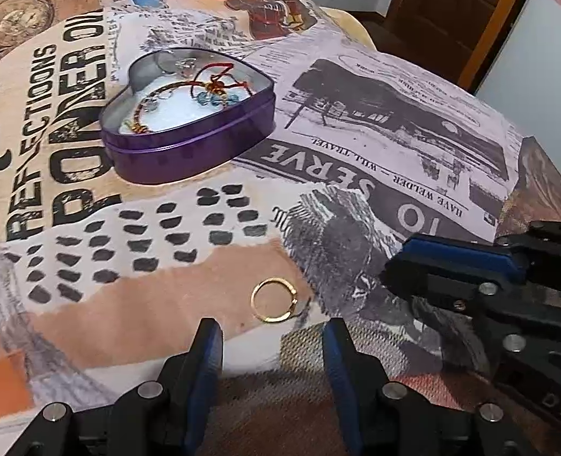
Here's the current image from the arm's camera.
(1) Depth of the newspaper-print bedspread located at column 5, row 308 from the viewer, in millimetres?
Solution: 99 millimetres
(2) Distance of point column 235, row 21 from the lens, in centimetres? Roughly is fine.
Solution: 30 centimetres
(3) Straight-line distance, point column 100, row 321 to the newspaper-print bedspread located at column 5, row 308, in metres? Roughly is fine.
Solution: 0.05 metres
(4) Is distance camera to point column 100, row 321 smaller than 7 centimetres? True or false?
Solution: false
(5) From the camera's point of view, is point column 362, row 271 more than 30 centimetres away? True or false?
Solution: false
